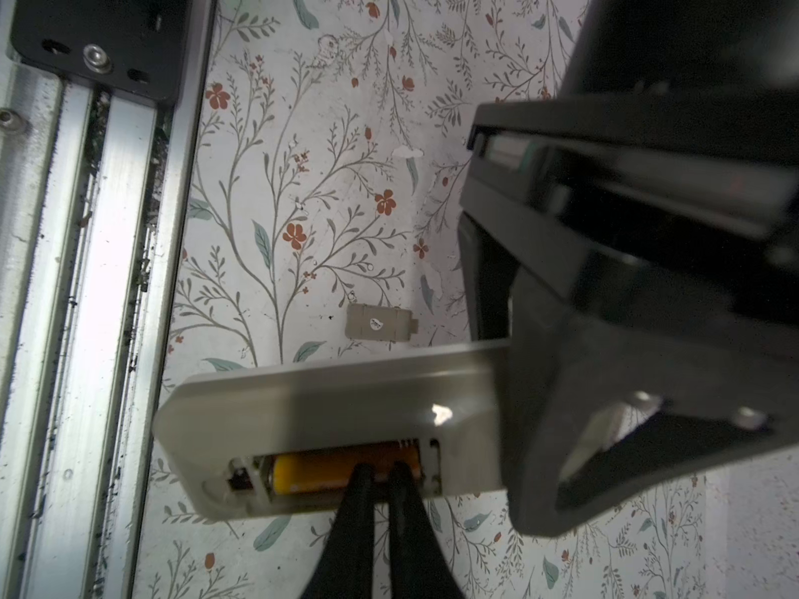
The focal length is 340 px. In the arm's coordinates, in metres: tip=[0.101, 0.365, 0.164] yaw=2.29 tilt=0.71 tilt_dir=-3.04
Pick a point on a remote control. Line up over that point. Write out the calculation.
Remote control: pixel (332, 405)
Going straight down, the gripper lands at: (378, 482)
Gap right in the image ≈ -0.016 m
Gap up in the image ≈ 0.024 m
Image right, in the arm's axes = (cos(yaw), sin(yaw)) = (cos(2.29), sin(2.29)) = (-0.659, 0.752)
Image up, in the arm's axes = (-sin(yaw), cos(yaw)) = (-0.752, -0.659)
Move = gap right × image right + gap up × image up = -0.016 × (-0.659, 0.752) + 0.024 × (-0.752, -0.659) = (-0.008, -0.028) m
New position = tip + move = (0.101, 0.365) + (-0.008, -0.028) = (0.093, 0.337) m
Length of the move = √((-0.008)² + (-0.028)²) = 0.029 m
Lined up before moving (within 0.02 m)? 0.029 ≥ 0.02, so no
